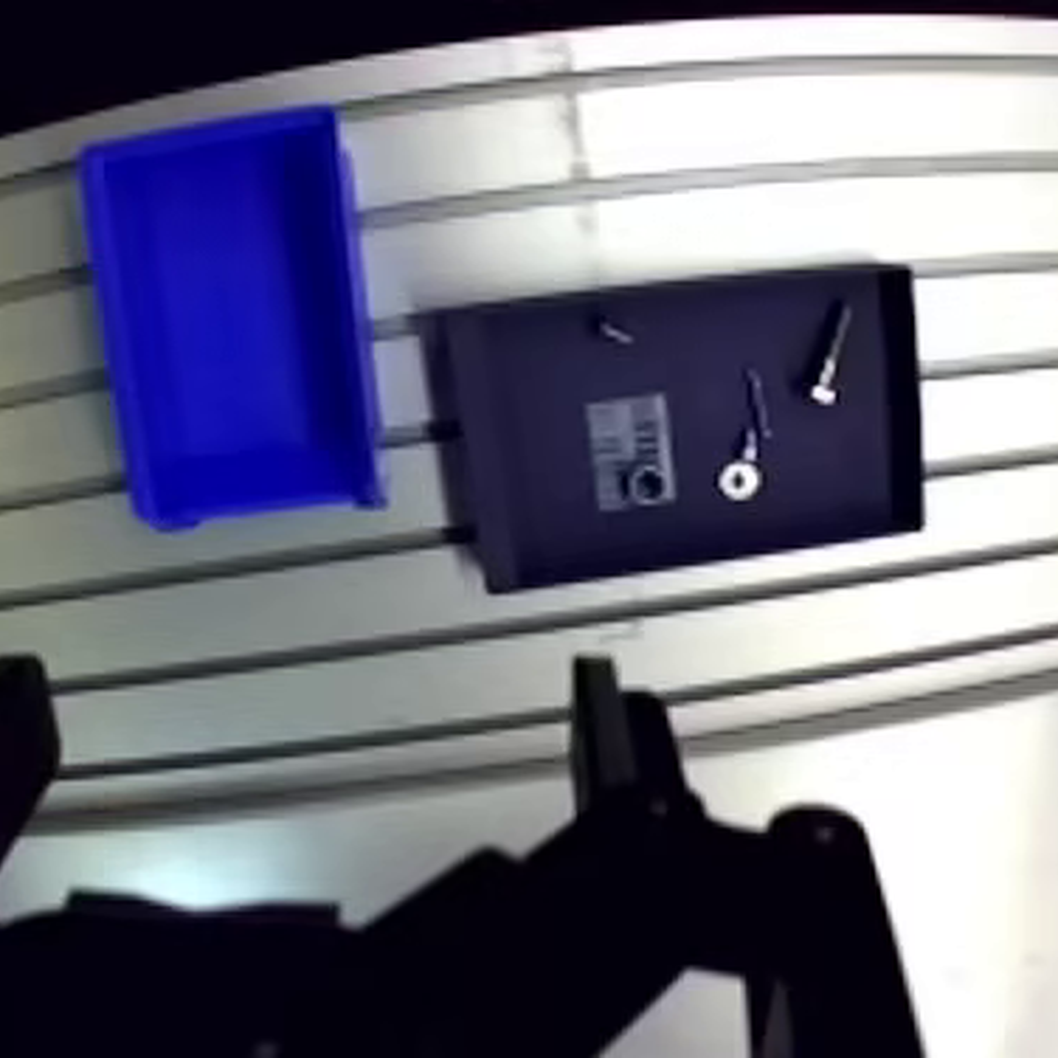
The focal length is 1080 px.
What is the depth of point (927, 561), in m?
0.52
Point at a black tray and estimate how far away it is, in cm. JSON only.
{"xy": [572, 364], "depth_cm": 47.7}
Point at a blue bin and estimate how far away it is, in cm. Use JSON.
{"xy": [218, 201], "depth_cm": 45.1}
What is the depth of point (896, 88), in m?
0.45
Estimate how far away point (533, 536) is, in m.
0.50
